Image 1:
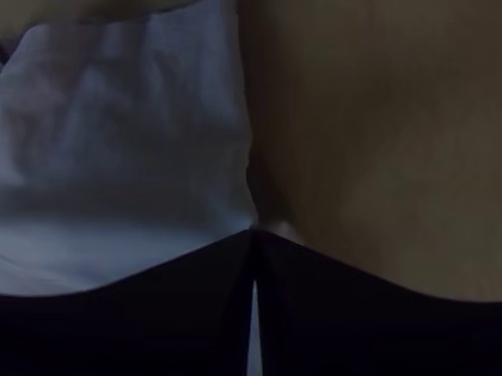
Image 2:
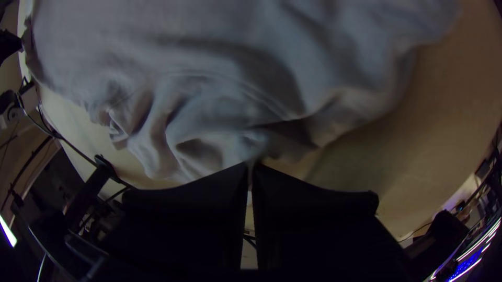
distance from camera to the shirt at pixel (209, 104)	10.5 cm
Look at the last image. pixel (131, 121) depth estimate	11.3 cm
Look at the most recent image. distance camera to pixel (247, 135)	10.5 cm
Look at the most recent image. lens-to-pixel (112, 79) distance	10.4 cm
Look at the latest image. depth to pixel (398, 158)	11.8 cm
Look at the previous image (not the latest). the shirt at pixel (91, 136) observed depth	16.5 cm
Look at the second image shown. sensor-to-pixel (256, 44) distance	8.4 cm
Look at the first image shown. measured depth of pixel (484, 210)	16.5 cm
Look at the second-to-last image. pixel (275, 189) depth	17.9 cm
